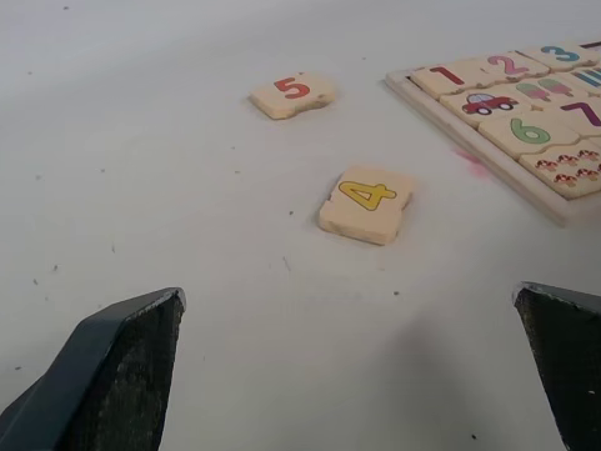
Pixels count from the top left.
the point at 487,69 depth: 11.1 inches
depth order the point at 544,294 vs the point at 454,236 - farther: The point at 454,236
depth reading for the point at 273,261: 6.6 inches
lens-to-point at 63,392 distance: 2.4 inches
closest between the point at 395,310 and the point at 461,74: The point at 395,310
